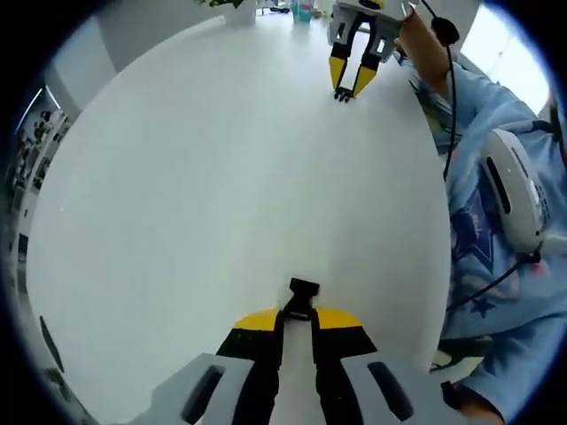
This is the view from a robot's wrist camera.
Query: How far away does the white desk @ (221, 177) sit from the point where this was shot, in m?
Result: 0.160 m.
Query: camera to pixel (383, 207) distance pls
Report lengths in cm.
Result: 15.7 cm.
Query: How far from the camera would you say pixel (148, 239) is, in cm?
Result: 13.8 cm.
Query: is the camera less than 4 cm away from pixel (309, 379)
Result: No.
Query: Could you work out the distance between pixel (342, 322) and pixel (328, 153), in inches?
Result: 5.9 in.
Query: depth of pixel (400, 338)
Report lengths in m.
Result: 0.120 m.
